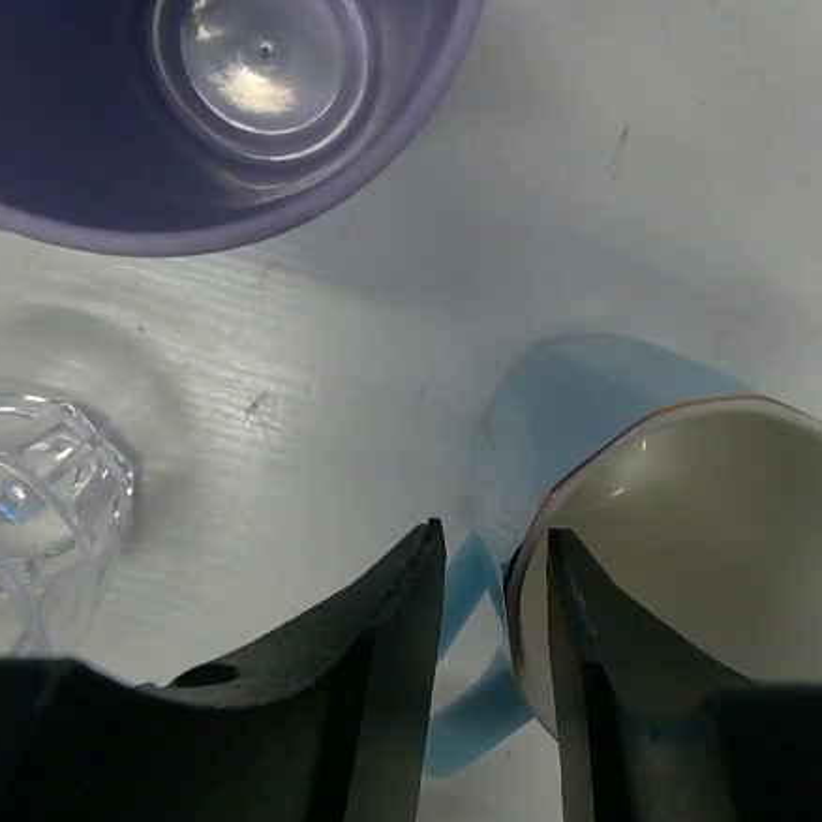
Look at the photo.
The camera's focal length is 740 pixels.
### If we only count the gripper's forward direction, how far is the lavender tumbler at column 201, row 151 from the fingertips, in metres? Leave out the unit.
0.106

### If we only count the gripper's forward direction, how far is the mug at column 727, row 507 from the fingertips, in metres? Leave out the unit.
0.025

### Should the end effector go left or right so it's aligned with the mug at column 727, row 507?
right

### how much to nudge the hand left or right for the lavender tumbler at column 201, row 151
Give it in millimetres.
left 82

